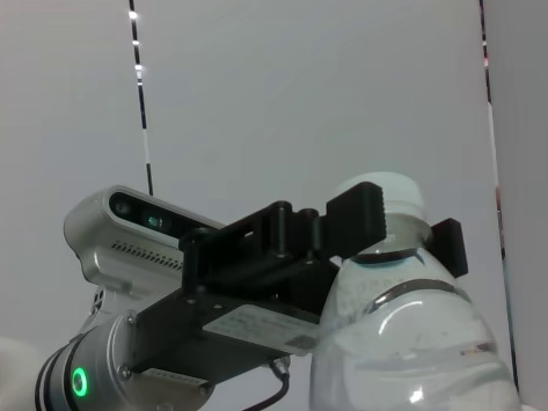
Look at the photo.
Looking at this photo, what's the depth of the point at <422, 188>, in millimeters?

813 millimeters

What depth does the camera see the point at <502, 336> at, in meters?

0.838 meters

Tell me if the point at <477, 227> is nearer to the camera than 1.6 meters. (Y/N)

Y

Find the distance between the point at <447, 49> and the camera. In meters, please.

0.815 meters

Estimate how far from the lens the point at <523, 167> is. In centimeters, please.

78.2 centimeters

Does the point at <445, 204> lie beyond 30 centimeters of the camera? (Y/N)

Y

